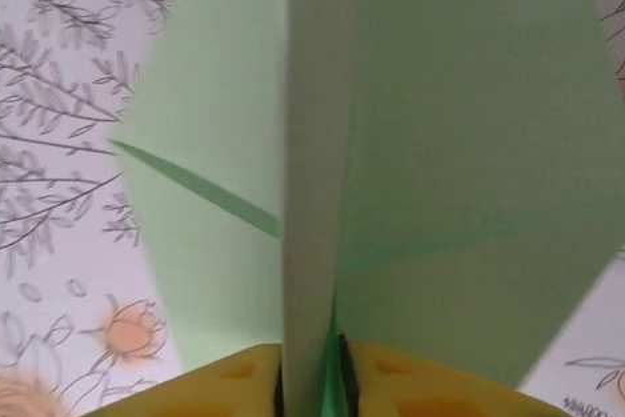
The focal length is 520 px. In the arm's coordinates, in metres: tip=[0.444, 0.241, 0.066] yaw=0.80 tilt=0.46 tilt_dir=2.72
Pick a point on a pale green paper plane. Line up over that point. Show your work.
Pale green paper plane: at (465, 113)
Going straight down, the gripper lands at: (326, 339)
Offset right in the picture ≈ 0.030 m
Offset up in the picture ≈ 0.047 m
Picture right, in the arm's axes = (cos(yaw), sin(yaw)) = (cos(0.80), sin(0.80)) = (0.697, 0.717)
Picture up, in the arm's axes = (-sin(yaw), cos(yaw)) = (-0.717, 0.697)
Move = offset right × picture right + offset up × picture up = 0.030 × (0.697, 0.717) + 0.047 × (-0.717, 0.697) = (-0.013, 0.054) m
Target = tip + move = (0.444, 0.241) + (-0.013, 0.054) = (0.431, 0.295) m
Distance to move = √((-0.013)² + 0.054²) = 0.056 m
Lined up before the move (within 0.02 m)? 0.056 ≥ 0.02, so no
